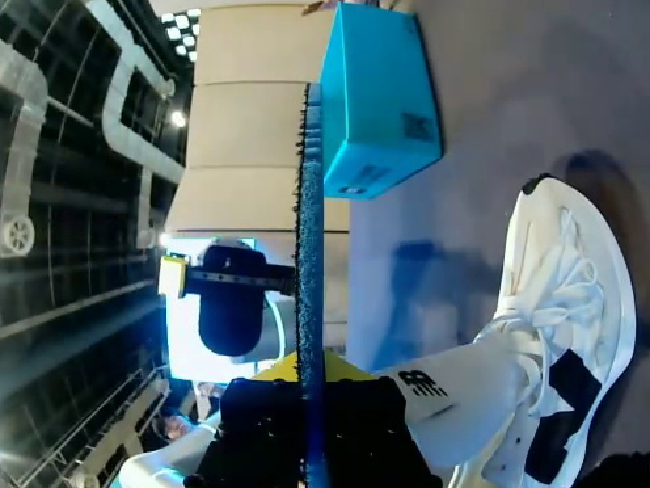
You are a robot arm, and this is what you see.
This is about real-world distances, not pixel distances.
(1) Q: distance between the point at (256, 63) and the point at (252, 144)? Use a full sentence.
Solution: distance from the point at (256, 63) to the point at (252, 144) is roughly 78 centimeters
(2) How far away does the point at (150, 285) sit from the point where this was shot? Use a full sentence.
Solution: From where the picture was taken, the point at (150, 285) is about 544 centimeters away.
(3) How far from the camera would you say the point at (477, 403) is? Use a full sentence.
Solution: Relative to the camera, the point at (477, 403) sits at a depth of 9 centimeters.
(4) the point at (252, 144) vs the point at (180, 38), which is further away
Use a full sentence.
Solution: Ranking the point at (252, 144) and the point at (180, 38) by depth, the farther comes out as the point at (180, 38).
